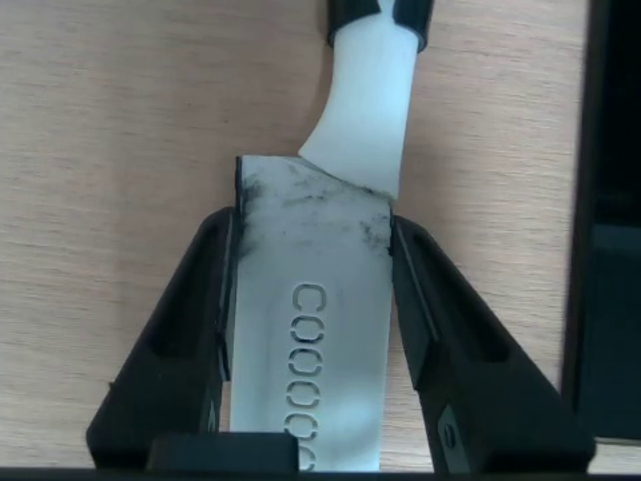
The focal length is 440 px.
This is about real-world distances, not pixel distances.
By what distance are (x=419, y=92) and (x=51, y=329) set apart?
14.6 centimetres

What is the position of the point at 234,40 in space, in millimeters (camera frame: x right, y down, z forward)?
(-29, -67, 143)

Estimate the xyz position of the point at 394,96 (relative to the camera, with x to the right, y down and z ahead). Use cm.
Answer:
(2.2, -4.4, 13.6)

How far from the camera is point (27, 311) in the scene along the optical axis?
0.432 ft

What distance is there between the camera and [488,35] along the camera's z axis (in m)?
0.156

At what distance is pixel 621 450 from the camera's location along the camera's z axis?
16.2 cm

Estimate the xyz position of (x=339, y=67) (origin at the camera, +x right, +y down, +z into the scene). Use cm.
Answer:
(0.6, -5.3, 13.4)

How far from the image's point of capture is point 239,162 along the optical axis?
13.5 centimetres

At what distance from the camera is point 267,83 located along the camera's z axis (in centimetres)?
14.4

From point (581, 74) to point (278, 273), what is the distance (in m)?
0.127

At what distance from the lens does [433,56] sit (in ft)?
0.500

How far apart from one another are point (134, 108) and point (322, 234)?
0.074 metres

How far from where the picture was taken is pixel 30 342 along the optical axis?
13.2 cm

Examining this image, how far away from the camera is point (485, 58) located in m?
0.155

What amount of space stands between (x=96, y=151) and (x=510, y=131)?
0.460 feet

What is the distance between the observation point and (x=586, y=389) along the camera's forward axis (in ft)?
0.518

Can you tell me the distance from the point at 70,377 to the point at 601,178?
0.630ft
